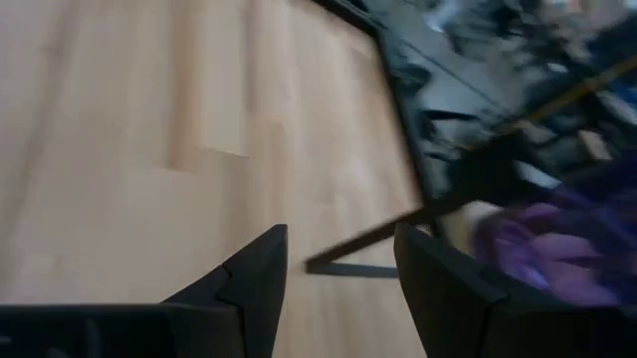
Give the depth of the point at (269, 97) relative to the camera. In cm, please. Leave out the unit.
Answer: 33.8
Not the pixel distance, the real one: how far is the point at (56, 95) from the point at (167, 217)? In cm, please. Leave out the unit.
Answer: 10.7
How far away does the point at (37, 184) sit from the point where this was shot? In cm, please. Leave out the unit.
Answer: 18.5
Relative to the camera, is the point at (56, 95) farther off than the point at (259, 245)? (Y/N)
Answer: Y
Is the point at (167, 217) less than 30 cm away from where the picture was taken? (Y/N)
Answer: Y
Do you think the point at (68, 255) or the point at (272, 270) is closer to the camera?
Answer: point at (272, 270)
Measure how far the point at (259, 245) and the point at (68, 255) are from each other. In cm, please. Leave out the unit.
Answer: 15.7
